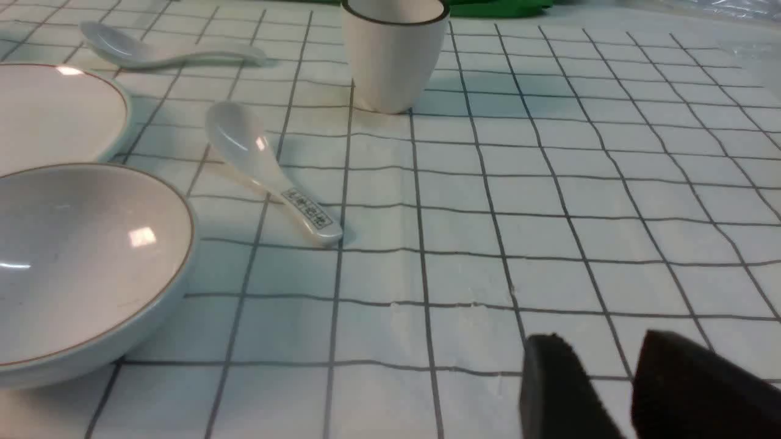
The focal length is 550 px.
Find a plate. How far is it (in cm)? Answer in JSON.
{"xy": [55, 109], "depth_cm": 38.7}
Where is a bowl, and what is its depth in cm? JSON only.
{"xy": [79, 261], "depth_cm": 29.0}
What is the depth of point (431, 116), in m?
0.425
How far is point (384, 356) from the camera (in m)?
0.259
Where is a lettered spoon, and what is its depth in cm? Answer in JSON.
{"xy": [268, 171], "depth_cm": 34.9}
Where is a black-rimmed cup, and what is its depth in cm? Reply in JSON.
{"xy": [393, 55], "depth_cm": 38.0}
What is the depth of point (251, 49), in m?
0.485
